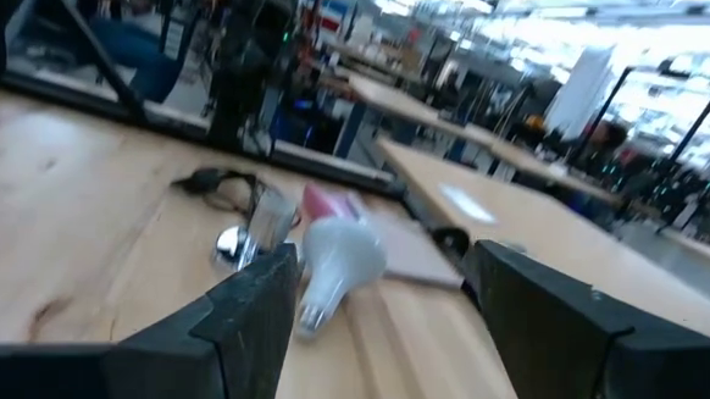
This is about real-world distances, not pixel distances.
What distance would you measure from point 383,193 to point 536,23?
4.686m

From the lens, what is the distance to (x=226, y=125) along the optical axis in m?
0.677

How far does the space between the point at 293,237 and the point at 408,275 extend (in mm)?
155

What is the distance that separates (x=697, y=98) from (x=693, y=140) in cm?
44.0

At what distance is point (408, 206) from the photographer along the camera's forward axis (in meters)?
0.765

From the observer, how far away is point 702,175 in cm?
289.9

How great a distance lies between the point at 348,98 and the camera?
7.197 feet

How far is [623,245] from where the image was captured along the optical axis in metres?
1.118

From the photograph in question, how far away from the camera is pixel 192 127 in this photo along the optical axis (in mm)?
686

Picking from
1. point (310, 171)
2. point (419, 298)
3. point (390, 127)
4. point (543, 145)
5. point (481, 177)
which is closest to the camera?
point (419, 298)

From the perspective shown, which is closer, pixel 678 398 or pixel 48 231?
pixel 678 398

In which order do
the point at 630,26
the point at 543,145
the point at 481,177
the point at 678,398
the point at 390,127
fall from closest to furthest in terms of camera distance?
the point at 678,398
the point at 481,177
the point at 390,127
the point at 543,145
the point at 630,26

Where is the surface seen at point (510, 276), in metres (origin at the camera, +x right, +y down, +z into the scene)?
(0.034, 0.017, 0.088)

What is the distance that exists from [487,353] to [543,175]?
6.938 feet

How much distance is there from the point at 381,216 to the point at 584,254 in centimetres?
51.5

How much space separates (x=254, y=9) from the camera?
1.713 feet

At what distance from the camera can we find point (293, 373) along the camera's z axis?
0.307 m

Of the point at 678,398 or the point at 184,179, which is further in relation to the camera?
the point at 184,179

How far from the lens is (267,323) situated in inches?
3.14

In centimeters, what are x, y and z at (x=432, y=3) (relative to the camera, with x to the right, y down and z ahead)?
(90.6, -229.7, 461.8)

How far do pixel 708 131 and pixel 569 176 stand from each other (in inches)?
56.09

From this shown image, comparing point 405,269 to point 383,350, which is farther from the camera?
point 405,269

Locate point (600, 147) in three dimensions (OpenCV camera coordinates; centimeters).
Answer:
(192.7, -41.1, 311.0)
